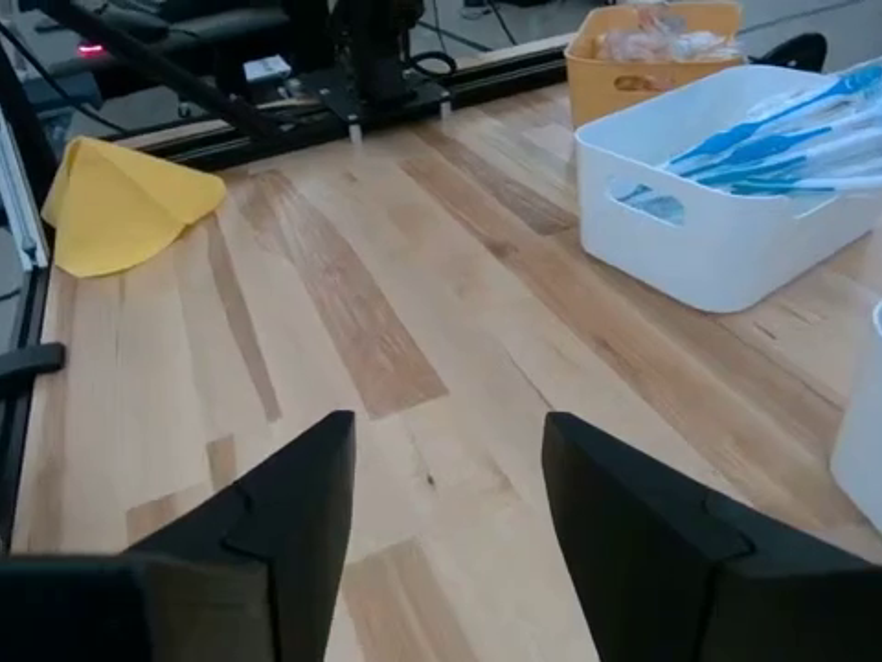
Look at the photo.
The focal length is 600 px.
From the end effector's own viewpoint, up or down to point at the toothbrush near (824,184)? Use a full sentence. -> In the wrist camera frame, the gripper points at the toothbrush near (824,184) by going up.
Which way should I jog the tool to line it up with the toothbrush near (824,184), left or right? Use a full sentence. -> To line up with the toothbrush near (824,184), the gripper must shift right.
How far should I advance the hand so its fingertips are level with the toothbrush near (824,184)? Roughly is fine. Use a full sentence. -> Looking down the gripper's axis, the fingertips are behind the toothbrush near (824,184) by 26 cm.
